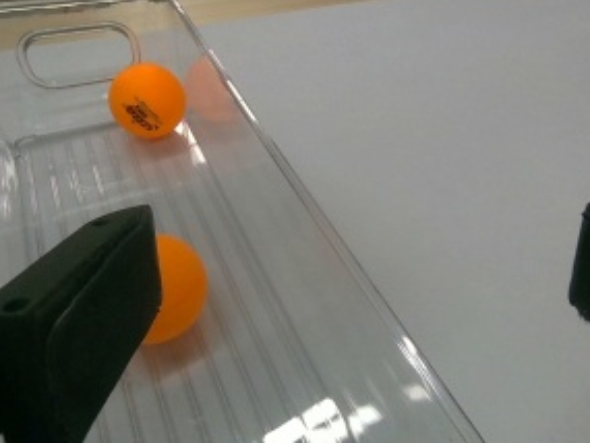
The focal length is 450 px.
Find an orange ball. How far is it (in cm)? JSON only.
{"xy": [145, 92], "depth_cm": 23.0}
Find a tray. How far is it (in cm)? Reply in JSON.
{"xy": [295, 365], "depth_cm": 17.8}
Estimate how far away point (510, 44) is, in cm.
39.5
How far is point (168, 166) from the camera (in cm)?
24.5
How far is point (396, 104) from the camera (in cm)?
31.1
